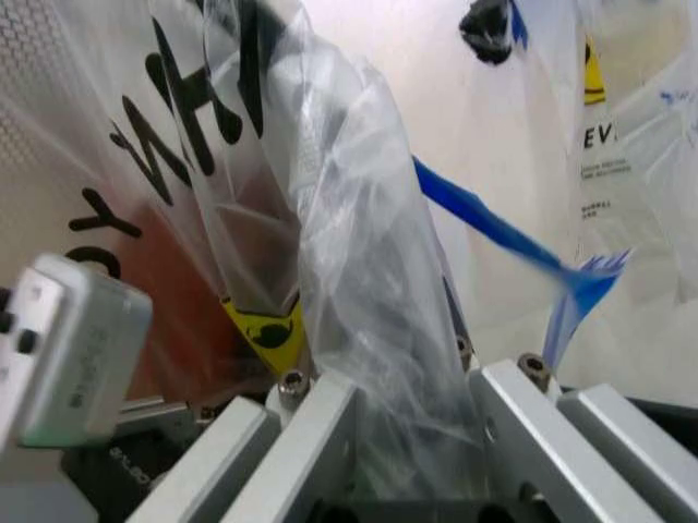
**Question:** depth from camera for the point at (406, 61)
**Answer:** 42.3 centimeters or so.

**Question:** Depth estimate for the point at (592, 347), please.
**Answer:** It's about 41.9 centimeters away.

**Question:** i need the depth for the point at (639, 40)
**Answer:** Around 27.6 centimeters.

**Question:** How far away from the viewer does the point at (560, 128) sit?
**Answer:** 36.4 centimeters.

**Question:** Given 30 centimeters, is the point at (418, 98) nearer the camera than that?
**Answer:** Nope

